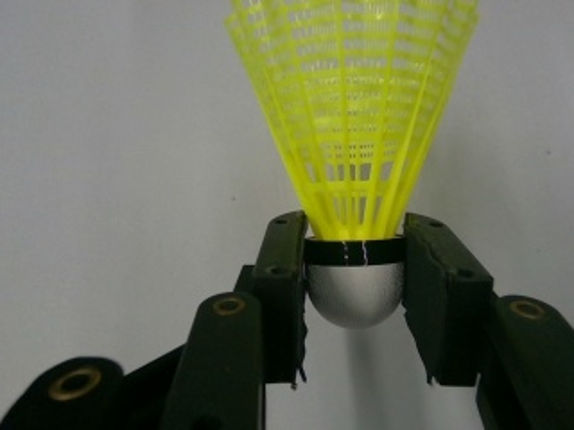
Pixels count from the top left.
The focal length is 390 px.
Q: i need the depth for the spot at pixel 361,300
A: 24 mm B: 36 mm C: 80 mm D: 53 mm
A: C
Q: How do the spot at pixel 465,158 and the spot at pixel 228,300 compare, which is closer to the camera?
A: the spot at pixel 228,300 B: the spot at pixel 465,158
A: A
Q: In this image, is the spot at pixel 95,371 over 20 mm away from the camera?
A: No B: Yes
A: B
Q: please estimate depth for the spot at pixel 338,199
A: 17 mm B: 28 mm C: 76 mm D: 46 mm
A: C
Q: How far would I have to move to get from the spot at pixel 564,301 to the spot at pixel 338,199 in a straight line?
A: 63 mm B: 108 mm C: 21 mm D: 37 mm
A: B
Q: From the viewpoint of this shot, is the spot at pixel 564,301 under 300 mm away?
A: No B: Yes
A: B
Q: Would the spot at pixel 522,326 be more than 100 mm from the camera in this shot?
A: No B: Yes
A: A
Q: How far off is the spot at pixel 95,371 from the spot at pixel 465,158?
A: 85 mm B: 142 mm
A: B
